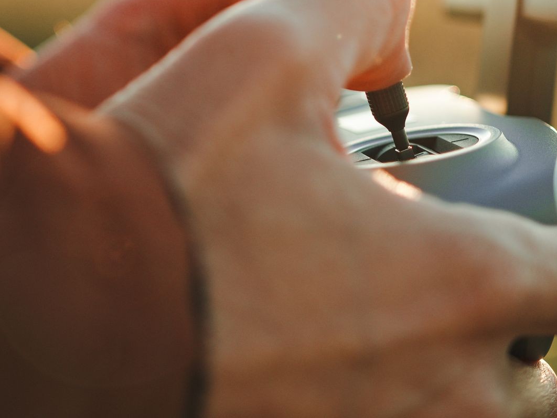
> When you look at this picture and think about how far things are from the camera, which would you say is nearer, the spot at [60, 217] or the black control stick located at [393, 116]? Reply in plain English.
Comparing the spot at [60, 217] and the black control stick located at [393, 116], the smaller distance from the camera belongs to the spot at [60, 217].
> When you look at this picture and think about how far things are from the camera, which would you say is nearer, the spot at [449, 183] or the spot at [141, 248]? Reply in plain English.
Comparing the spot at [449, 183] and the spot at [141, 248], the smaller distance from the camera belongs to the spot at [141, 248].
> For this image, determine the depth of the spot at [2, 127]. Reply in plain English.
The camera is separated from the spot at [2, 127] by 142 mm.
